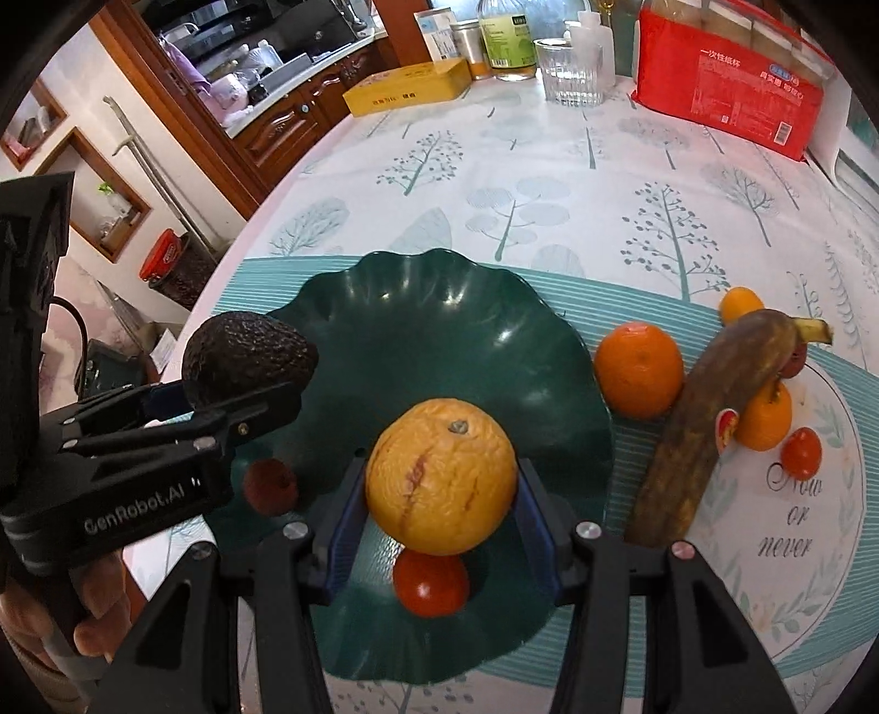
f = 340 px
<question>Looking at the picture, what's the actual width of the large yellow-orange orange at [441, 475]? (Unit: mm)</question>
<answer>It's about 50 millimetres across.</answer>
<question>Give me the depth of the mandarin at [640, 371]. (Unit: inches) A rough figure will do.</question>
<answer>About 5 inches.</answer>
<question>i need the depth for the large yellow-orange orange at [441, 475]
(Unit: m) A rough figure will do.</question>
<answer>Roughly 0.10 metres from the viewpoint.</answer>
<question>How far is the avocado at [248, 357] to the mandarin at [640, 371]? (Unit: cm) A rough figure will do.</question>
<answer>17 centimetres or so.</answer>
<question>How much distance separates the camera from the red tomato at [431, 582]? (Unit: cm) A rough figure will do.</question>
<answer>I'd estimate 12 centimetres.</answer>
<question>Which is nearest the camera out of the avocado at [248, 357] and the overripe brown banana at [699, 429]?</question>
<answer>That's the overripe brown banana.</answer>
